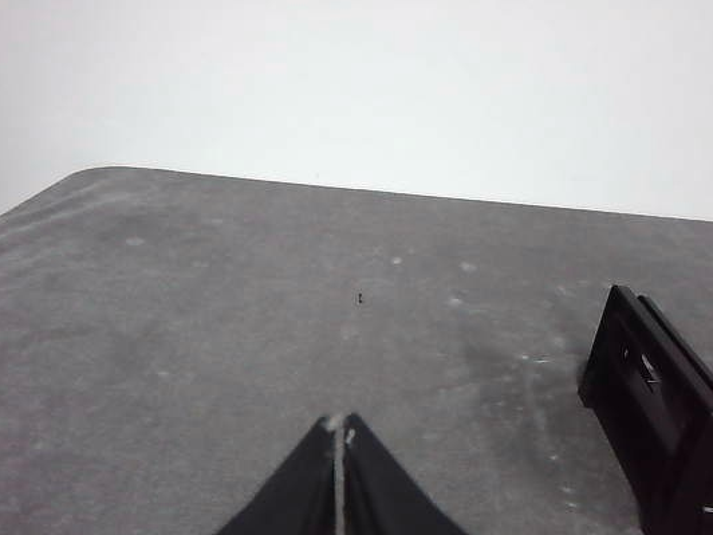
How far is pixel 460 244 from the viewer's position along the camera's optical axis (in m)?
0.612

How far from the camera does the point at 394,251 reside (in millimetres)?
585

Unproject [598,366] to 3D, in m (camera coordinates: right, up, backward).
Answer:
(0.147, -0.061, -0.375)

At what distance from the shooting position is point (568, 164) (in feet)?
2.381

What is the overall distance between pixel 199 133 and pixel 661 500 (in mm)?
619

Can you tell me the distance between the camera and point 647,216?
73.9cm

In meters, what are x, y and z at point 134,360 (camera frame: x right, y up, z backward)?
(-0.143, -0.060, -0.388)

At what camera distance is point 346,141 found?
0.730m

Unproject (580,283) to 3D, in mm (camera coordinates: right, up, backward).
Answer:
(199, -15, -548)

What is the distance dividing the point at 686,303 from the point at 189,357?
0.413 metres

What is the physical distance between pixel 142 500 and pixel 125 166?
0.565 metres

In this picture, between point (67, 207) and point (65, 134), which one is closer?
point (67, 207)

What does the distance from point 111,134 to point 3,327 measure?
0.384 m

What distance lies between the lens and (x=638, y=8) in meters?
0.652

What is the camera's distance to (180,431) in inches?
12.99

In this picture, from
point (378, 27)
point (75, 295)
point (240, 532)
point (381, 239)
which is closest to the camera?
point (240, 532)

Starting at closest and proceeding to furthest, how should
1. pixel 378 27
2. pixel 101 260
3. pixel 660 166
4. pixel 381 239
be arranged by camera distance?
pixel 101 260 < pixel 381 239 < pixel 378 27 < pixel 660 166

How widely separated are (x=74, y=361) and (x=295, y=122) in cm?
42.6

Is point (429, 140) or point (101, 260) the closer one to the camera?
point (101, 260)

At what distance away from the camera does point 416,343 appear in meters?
0.432

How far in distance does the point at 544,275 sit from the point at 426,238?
0.123m

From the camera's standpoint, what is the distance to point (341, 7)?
0.668 m

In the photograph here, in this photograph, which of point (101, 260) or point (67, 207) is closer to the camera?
point (101, 260)
